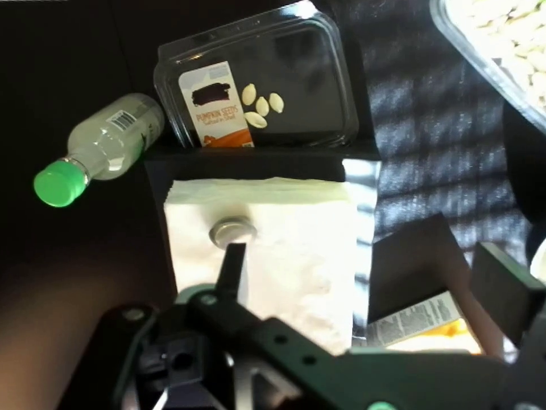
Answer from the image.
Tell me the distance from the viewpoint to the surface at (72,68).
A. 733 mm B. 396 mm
B. 396 mm
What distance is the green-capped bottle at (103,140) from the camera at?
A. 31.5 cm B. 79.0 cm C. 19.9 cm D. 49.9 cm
A. 31.5 cm
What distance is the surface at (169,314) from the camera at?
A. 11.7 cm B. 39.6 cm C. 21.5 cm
A. 11.7 cm
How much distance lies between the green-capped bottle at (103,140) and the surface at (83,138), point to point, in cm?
1.3 cm
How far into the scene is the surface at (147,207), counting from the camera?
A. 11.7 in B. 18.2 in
B. 18.2 in
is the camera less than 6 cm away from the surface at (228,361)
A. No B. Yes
A. No
